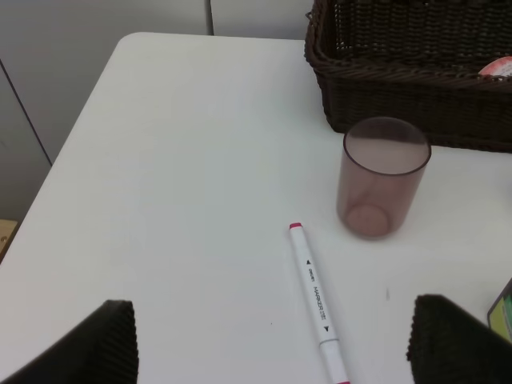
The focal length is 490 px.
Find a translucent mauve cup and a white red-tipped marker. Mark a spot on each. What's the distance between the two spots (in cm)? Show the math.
Translucent mauve cup: pixel (383, 177), depth: about 34.1 cm
White red-tipped marker: pixel (319, 300), depth: about 35.9 cm
Gap across the image: about 10.0 cm
Depth gap = 35.9 - 34.1 = 1.8 cm
Total distance = sqrt(gap across the image^2 + depth gap^2) = sqrt(10.0^2 + 1.8^2) = 10.2 cm
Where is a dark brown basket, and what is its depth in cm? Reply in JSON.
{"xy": [400, 96], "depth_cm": 43.1}
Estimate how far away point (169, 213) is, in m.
0.430
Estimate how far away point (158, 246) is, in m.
0.407
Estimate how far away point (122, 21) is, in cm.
64.6
